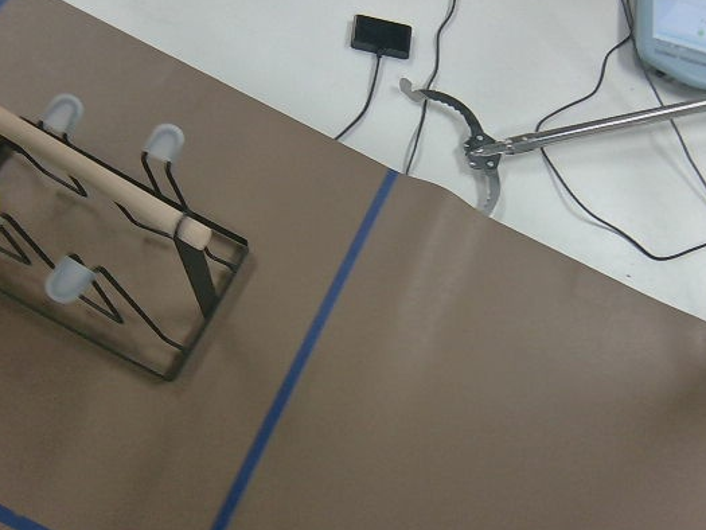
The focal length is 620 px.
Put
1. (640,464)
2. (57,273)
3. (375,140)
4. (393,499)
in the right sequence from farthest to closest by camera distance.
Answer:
(375,140) > (640,464) > (393,499) > (57,273)

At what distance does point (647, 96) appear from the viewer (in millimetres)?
820

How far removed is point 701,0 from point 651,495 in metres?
0.70

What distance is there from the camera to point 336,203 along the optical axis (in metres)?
0.58

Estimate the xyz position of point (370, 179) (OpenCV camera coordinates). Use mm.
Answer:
(17, -81, 594)

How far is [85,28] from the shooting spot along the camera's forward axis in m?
0.60

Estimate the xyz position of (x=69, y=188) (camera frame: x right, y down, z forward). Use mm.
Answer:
(-242, -65, 543)

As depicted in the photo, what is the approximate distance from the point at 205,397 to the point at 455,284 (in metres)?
0.24

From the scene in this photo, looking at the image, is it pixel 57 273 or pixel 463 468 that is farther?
pixel 463 468

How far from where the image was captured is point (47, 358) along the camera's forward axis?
0.50 meters

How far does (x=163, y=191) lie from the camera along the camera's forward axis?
0.56 meters

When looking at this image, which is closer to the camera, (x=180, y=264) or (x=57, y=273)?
(x=57, y=273)

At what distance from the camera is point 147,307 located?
1.700 ft

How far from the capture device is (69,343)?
50.6cm

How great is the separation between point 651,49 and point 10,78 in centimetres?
75.1

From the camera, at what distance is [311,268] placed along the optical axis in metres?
0.56

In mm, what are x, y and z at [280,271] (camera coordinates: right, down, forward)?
(-64, 5, 551)

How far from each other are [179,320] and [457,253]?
254 mm

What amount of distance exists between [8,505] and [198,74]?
15.72 inches

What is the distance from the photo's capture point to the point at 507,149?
73.1 cm

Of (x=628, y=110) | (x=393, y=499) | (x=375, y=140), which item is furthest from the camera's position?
(x=628, y=110)

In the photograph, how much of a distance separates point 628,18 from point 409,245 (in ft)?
1.81
